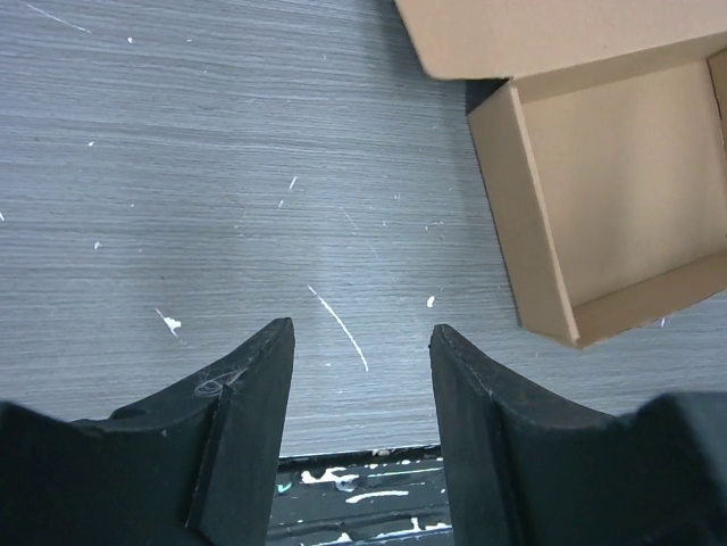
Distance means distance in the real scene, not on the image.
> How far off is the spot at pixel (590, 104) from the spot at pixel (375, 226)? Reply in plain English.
The Euclidean distance from the spot at pixel (375, 226) to the spot at pixel (590, 104) measures 220mm.
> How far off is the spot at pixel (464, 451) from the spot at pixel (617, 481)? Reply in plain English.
The Euclidean distance from the spot at pixel (617, 481) to the spot at pixel (464, 451) measures 56mm.
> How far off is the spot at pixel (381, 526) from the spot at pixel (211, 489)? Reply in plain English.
The Euclidean distance from the spot at pixel (211, 489) to the spot at pixel (381, 526) measures 320mm.
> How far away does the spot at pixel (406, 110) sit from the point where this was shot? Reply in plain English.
The depth of the spot at pixel (406, 110) is 338mm.
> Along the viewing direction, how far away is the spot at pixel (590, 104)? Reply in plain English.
The spot at pixel (590, 104) lies at roughly 379mm from the camera.
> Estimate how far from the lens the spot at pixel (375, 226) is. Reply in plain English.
Measured from the camera, the spot at pixel (375, 226) is 336mm away.
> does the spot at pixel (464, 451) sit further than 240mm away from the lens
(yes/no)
no
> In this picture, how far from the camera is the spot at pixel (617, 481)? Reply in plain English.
From where the picture was taken, the spot at pixel (617, 481) is about 45mm away.
